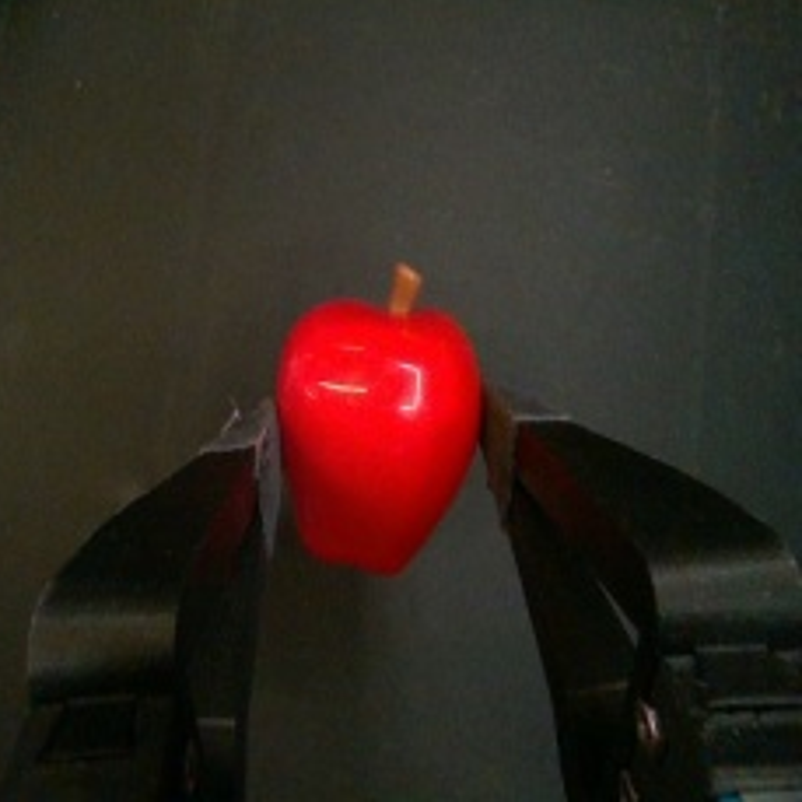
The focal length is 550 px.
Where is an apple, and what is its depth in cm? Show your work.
Pixel: (379, 411)
Edges: (281, 420), (478, 420)
Apparent size = 478 - 281 = 197 px
Physical size ~ 4.6 cm
Distance from the camera = focal length * physical size / apparent size = 550 * 4.6 / 197 = 12.8 cm
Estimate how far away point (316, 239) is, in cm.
25.7
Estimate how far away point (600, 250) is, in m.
0.250
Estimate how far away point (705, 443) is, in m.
0.235
